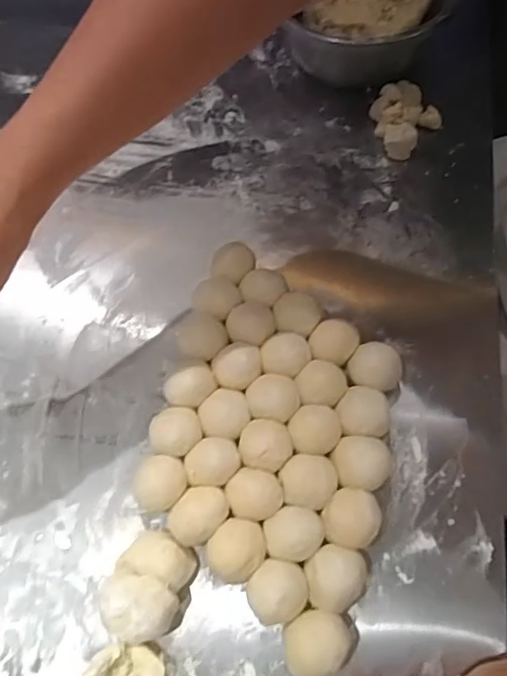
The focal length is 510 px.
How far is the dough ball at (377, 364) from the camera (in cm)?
43.1
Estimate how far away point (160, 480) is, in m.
0.38
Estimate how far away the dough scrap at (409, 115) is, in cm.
55.0
